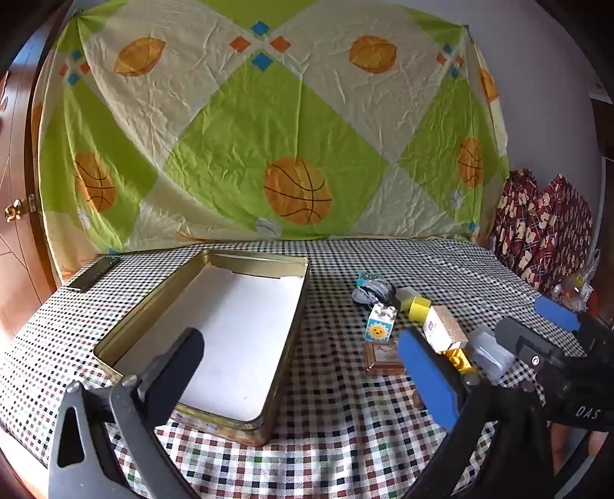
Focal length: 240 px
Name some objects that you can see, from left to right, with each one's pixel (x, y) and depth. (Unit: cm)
1. small brown wooden box: [380, 359], 23.1 cm
2. yellow toy block: [420, 306], 30.3 cm
3. white cardboard box: [441, 330], 24.2 cm
4. yellow toy block: [457, 357], 19.3 cm

